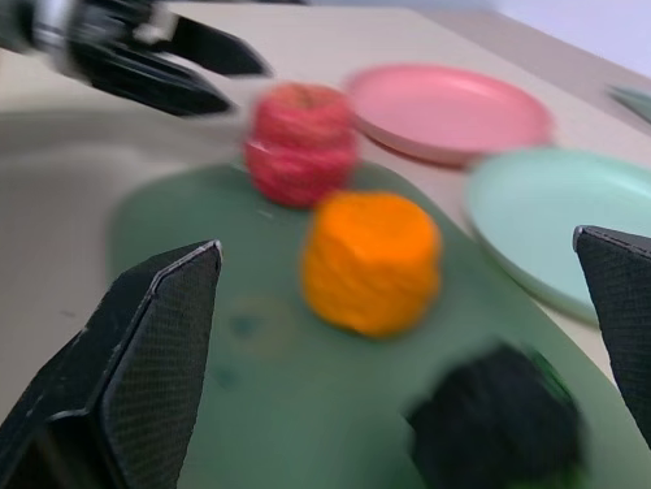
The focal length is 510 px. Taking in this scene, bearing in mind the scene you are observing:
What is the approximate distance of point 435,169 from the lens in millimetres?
405

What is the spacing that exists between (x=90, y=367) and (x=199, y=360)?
0.028m

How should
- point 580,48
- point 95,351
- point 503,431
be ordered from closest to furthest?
point 95,351 < point 503,431 < point 580,48

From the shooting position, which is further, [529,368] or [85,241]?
[85,241]

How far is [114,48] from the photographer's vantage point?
11.70 inches

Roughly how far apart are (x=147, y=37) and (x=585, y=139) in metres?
0.397

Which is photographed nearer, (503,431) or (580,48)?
(503,431)

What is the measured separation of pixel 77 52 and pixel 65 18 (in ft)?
0.059

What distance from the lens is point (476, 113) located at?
1.613ft

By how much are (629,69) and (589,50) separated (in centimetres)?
7.8

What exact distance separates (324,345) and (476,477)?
103 mm

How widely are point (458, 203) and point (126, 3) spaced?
250mm

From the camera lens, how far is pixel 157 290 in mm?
73

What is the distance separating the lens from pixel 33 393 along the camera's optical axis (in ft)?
0.196

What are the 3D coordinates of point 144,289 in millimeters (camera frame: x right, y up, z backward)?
(-25, -6, -74)

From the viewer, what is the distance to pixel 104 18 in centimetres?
30.0

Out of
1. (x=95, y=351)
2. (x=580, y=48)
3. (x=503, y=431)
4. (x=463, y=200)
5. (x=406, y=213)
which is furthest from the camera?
(x=580, y=48)

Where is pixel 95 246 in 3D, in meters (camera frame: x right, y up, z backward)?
(-0.130, -0.001, -0.295)

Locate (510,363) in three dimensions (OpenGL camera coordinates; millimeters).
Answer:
(65, -42, -180)

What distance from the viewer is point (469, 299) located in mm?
284

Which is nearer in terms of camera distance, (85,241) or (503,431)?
(503,431)

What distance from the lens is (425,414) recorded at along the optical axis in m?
0.184

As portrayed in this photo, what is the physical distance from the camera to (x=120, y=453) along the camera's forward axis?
6.1cm
